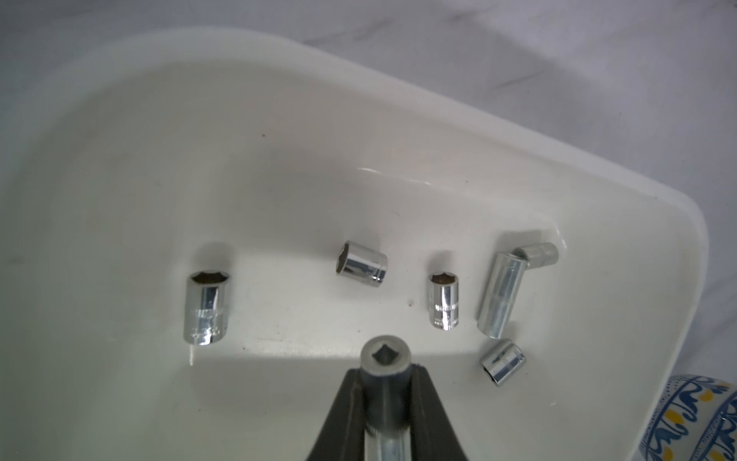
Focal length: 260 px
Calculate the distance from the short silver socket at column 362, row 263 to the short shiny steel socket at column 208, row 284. 6.3 cm
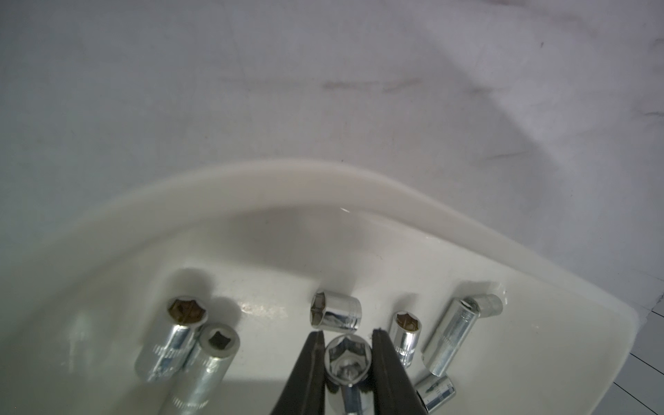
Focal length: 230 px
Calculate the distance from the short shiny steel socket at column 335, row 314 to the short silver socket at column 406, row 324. 5.0 cm
